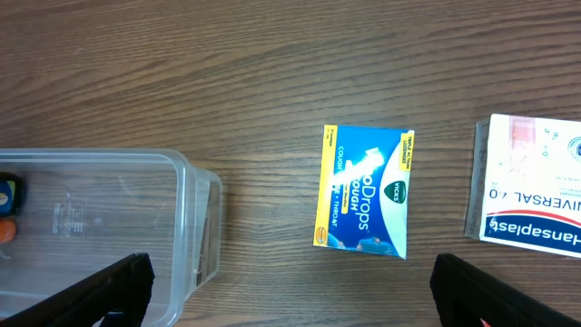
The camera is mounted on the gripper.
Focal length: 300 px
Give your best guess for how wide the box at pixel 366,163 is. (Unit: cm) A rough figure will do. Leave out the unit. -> 8
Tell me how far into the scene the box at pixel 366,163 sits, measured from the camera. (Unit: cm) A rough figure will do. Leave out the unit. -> 26
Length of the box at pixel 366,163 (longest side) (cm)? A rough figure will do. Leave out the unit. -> 11
